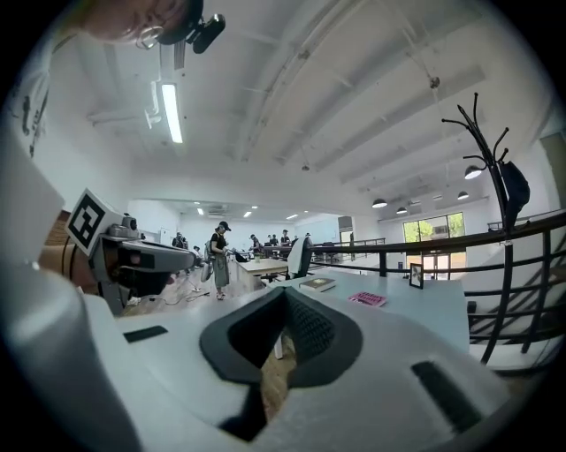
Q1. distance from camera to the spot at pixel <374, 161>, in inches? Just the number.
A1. 153.7

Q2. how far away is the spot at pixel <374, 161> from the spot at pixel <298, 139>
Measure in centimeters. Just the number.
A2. 288.0

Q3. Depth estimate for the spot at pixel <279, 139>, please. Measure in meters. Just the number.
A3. 3.113

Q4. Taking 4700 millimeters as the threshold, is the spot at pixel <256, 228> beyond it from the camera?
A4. yes

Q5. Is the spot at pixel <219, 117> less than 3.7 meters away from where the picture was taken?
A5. yes

